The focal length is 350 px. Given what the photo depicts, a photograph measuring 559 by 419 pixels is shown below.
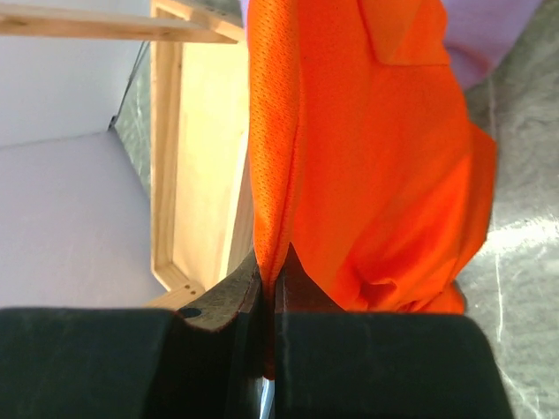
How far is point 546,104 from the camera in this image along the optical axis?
0.902ft

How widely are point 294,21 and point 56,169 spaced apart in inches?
33.12

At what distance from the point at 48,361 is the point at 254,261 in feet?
0.28

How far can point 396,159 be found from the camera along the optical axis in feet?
0.67

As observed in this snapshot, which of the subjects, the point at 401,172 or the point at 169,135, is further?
the point at 169,135

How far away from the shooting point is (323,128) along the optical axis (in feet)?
0.45

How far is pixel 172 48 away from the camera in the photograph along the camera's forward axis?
1.795 ft

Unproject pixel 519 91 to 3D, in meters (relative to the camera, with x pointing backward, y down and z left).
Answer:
(-0.284, -0.100, -0.202)

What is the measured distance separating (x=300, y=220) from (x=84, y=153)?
0.83m

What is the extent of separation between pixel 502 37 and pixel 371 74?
0.417ft

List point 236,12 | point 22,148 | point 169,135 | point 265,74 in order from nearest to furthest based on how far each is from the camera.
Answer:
point 265,74
point 236,12
point 169,135
point 22,148

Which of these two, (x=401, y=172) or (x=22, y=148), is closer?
(x=401, y=172)

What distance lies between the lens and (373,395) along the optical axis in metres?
0.03

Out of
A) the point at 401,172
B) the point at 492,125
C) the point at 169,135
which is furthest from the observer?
the point at 169,135

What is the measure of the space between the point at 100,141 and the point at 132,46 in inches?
11.47

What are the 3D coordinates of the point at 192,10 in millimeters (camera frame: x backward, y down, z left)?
(-447, -259, 113)

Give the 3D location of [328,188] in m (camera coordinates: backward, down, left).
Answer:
(-0.153, -0.009, -0.022)

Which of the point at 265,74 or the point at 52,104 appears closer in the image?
the point at 265,74

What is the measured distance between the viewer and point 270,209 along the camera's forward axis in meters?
0.10

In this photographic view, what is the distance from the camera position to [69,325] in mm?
34

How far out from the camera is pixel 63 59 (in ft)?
1.97

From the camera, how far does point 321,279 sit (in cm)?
17.4

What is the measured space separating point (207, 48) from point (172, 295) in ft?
1.59
